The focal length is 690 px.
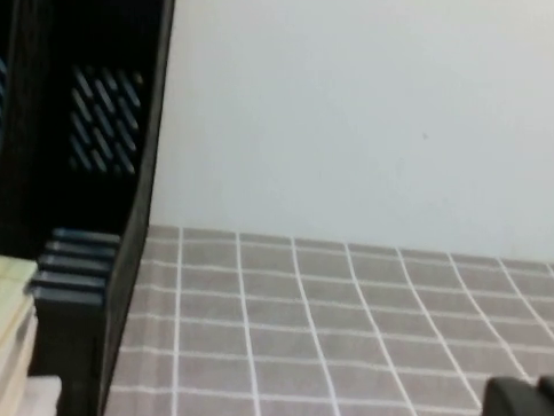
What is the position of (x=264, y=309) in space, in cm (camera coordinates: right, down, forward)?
(-0.9, 7.4, 49.7)

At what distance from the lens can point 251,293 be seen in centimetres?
51.4

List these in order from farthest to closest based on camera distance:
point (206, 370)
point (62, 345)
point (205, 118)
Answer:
point (205, 118), point (206, 370), point (62, 345)

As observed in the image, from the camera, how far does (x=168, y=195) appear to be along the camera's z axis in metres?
0.578

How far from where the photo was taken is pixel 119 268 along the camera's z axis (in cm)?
34.8

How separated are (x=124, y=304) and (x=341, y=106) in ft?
0.819

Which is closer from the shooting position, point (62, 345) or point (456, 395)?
point (62, 345)

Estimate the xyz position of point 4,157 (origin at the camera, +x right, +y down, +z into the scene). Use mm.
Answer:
(-160, -29, 407)

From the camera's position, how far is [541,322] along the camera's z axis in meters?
0.550

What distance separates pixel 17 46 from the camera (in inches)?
16.40

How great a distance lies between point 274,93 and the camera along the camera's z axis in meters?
0.548

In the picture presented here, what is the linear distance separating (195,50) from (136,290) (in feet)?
0.606

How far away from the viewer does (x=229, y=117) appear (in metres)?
0.553

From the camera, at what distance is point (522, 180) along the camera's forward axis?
604mm

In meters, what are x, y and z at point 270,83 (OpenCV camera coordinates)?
(-0.005, -0.097, 0.544)

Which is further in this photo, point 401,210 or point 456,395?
point 401,210

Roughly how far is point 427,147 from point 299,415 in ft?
0.901

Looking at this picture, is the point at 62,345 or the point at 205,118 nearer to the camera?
the point at 62,345

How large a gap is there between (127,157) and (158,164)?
0.111ft

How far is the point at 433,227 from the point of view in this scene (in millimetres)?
617

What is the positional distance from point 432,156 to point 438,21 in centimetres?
10.9

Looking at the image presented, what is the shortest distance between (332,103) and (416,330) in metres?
0.188

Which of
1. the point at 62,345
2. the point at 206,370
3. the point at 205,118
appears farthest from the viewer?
the point at 205,118
